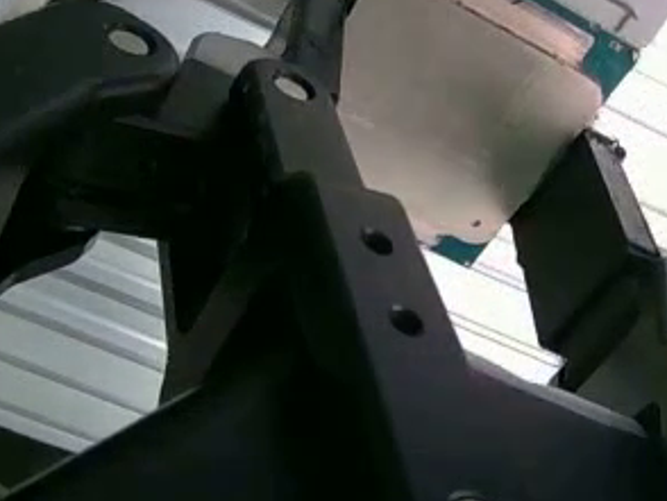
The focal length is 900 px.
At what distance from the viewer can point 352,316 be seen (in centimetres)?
7.8

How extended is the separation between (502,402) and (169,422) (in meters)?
0.033

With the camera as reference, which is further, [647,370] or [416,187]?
[416,187]

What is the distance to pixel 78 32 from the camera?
0.339 ft

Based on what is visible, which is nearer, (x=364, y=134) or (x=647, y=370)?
(x=647, y=370)

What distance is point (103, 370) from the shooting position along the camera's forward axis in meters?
0.573

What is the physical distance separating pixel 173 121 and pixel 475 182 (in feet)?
0.215

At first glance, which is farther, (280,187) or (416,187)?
(416,187)

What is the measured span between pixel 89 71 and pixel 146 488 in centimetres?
5.0

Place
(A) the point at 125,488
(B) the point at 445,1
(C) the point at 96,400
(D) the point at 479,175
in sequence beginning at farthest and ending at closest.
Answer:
(C) the point at 96,400
(D) the point at 479,175
(B) the point at 445,1
(A) the point at 125,488

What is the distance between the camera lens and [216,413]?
0.076 metres

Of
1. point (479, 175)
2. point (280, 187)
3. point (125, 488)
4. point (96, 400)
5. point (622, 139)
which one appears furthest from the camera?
point (96, 400)

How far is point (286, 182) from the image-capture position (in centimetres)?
9.4

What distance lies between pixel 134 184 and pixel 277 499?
0.158 ft

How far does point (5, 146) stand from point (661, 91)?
1.317ft

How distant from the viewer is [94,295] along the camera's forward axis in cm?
54.0

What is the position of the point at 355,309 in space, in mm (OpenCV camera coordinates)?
(2, 5, 78)

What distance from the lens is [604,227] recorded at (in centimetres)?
13.5

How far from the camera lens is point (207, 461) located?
71mm

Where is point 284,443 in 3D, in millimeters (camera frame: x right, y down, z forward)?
(-4, 15, 76)

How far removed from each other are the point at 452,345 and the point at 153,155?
4.4 cm

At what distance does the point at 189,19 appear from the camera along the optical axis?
43.1 centimetres

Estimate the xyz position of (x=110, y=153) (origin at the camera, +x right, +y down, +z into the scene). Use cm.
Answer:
(-2.5, -1.1, 10.3)
